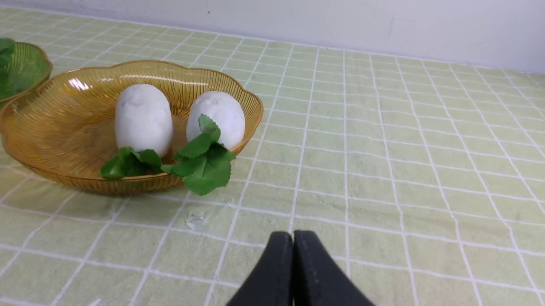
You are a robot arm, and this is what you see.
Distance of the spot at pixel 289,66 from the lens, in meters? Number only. 0.639
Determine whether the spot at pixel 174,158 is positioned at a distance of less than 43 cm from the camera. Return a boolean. true
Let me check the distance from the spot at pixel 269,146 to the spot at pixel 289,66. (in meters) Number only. 0.251
